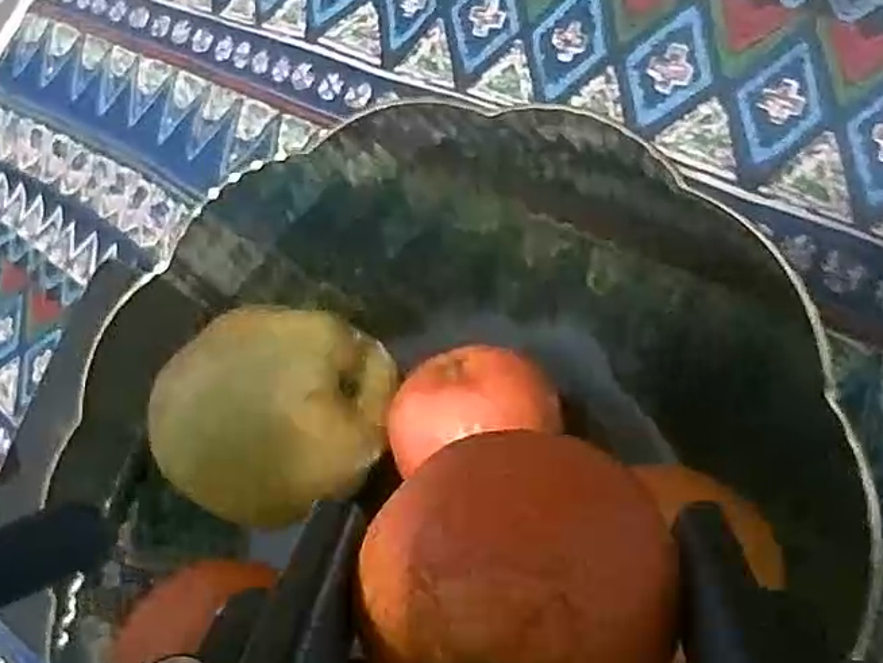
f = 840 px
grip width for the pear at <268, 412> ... 0.062 metres
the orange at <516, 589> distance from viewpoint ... 0.093 metres
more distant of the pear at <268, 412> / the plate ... the plate
